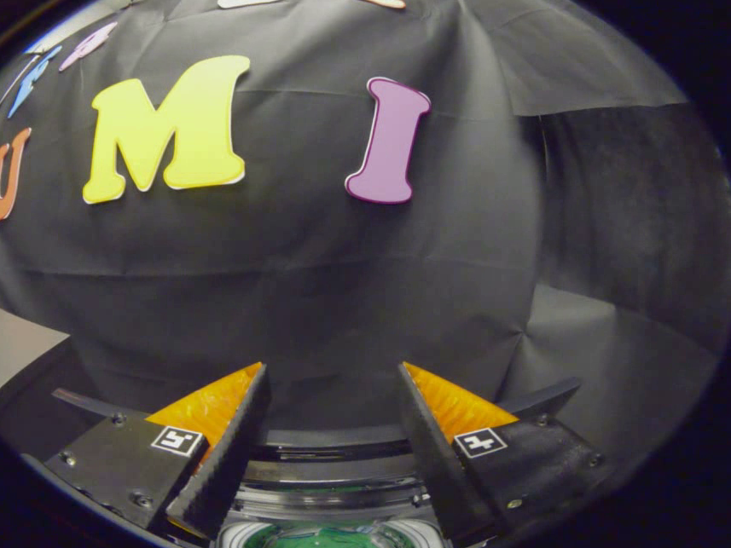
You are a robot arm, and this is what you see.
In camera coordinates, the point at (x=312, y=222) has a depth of 487 millimetres.
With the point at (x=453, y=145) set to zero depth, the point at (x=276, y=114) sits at -110 millimetres.
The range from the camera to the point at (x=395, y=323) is 620 millimetres.
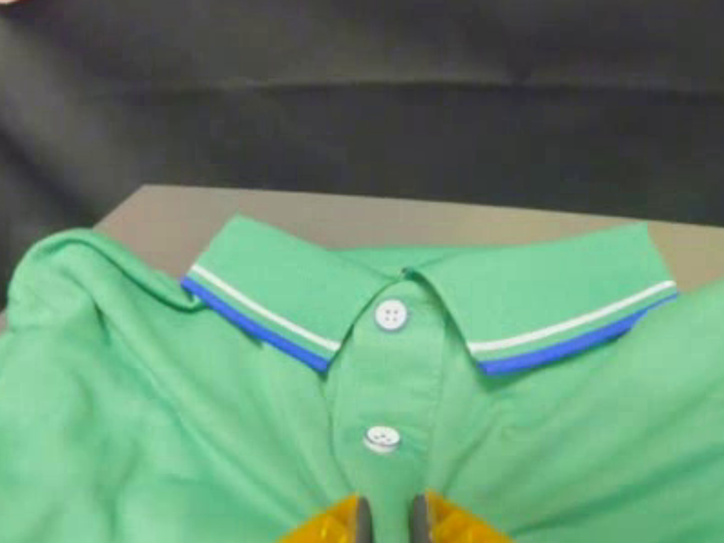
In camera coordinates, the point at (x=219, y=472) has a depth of 162 millimetres.
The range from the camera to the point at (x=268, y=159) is 649 millimetres.
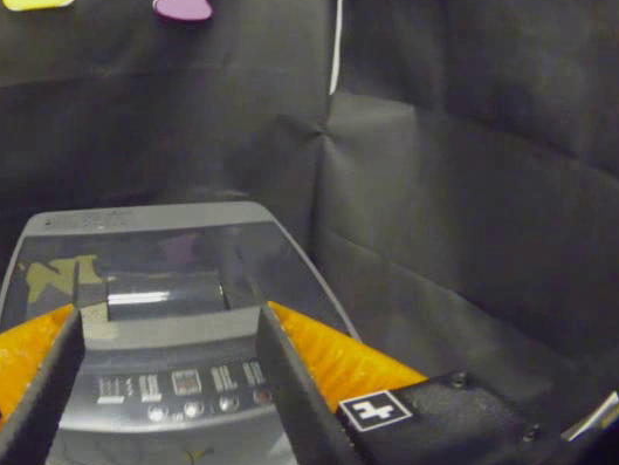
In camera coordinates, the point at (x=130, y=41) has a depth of 631 millimetres.
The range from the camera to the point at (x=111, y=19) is 576 millimetres.
